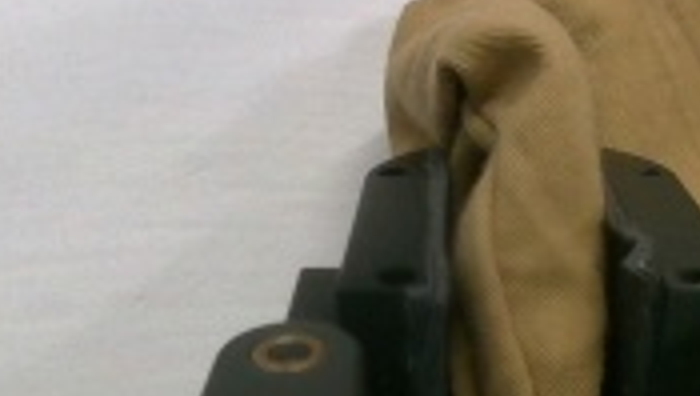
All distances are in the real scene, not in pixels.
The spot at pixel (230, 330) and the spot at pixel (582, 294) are 4.4 centimeters apart.
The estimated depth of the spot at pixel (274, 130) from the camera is 12.1 centimeters.
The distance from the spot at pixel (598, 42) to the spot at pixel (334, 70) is 3.9 centimeters.
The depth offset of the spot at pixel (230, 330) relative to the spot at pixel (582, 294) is 2.3 centimeters.
